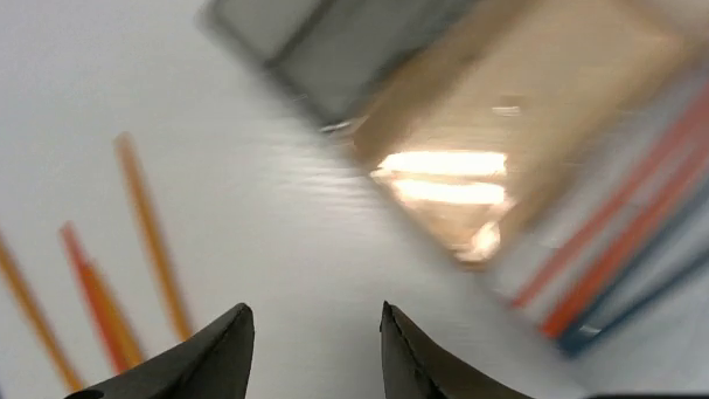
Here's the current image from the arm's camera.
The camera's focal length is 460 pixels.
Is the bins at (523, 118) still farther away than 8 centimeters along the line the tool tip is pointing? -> yes
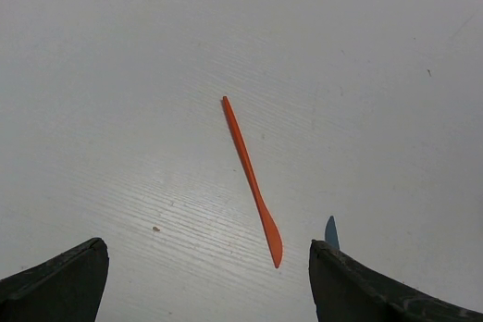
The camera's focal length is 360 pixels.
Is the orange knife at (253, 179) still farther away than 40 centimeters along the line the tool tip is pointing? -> no
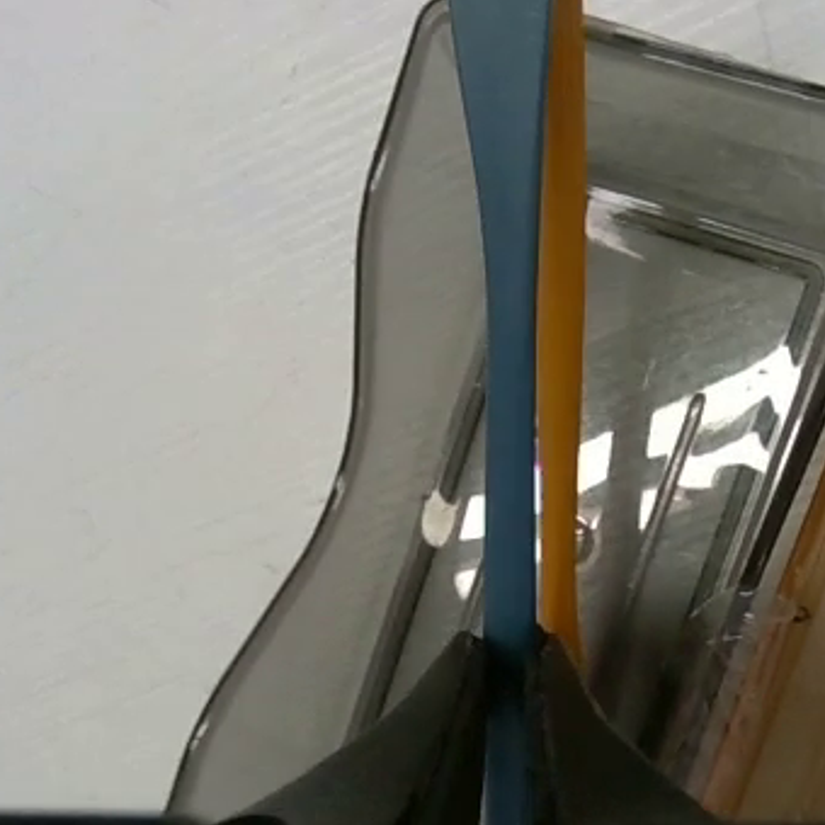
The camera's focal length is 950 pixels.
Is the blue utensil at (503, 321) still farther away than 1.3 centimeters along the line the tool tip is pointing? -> yes
